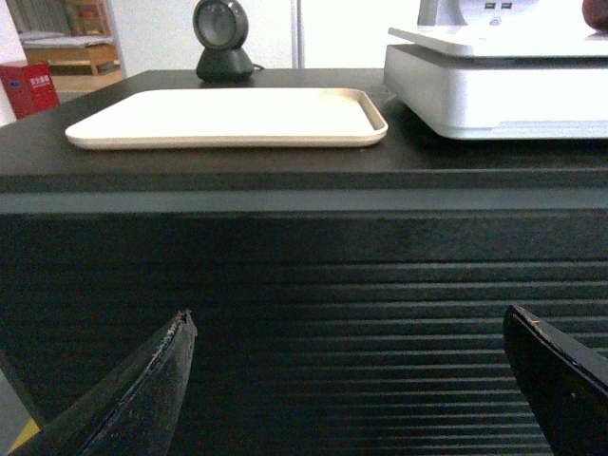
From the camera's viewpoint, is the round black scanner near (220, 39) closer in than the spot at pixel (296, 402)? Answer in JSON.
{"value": false}
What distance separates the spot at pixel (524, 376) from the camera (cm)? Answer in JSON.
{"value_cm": 9.1}
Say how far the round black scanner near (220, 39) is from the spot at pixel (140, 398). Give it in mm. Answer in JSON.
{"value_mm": 699}
